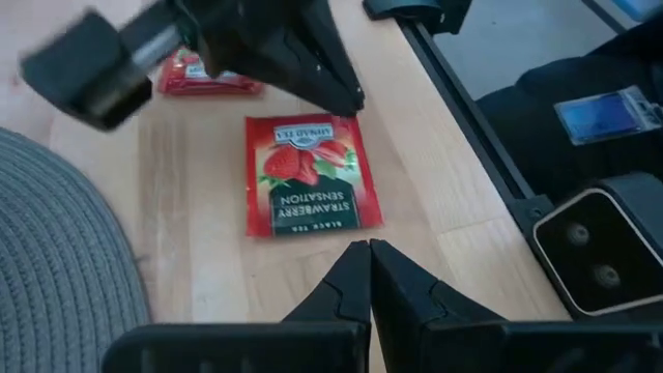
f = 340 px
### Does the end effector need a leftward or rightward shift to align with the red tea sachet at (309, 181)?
Hmm, left.

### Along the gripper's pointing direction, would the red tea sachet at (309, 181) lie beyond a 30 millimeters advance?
Yes

